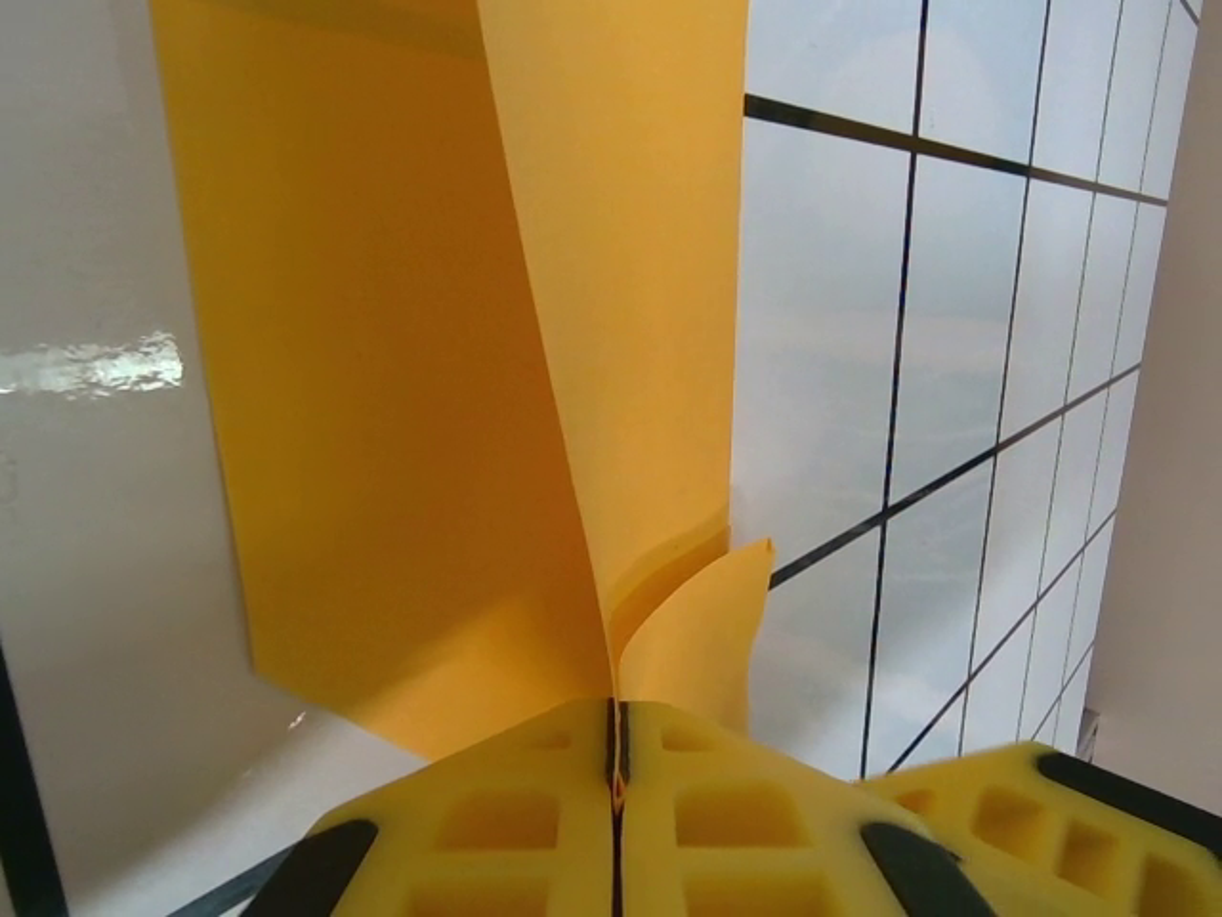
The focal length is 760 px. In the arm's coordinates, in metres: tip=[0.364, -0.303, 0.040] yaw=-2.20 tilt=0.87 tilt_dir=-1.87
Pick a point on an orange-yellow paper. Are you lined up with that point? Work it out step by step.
Orange-yellow paper: at (468, 352)
Where the gripper would land if it went straight down: (483, 670)
Gap right in the picture ≈ -0.001 m
Gap up in the picture ≈ 0.046 m
Picture right, in the arm's axes = (cos(yaw), sin(yaw)) = (cos(-2.20), sin(-2.20)) = (-0.589, -0.808)
Picture up, in the arm's axes = (-sin(yaw), cos(yaw)) = (0.808, -0.589)
Move = gap right * picture right + gap up * picture up = -0.001 * (-0.589, -0.808) + 0.046 * (0.808, -0.589) = (0.038, -0.026) m
New position = tip + move = (0.364, -0.303) + (0.038, -0.026) = (0.402, -0.329) m
Distance to move = sqrt(0.038^2 + (-0.026)^2) = 0.046 m
Lined up (within 0.02 m)? 0.046 >= 0.02, so no
